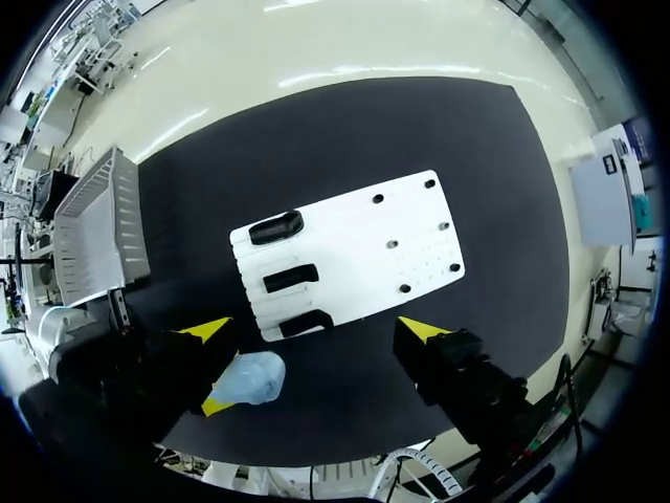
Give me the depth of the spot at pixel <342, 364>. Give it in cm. 27.7 cm
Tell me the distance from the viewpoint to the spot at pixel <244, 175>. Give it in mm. 285 mm
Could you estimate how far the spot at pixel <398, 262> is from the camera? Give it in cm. 27.2 cm
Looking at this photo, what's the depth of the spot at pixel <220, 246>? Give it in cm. 28.3 cm
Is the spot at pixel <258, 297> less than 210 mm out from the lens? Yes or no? No
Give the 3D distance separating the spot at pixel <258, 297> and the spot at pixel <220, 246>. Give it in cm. 8.7 cm
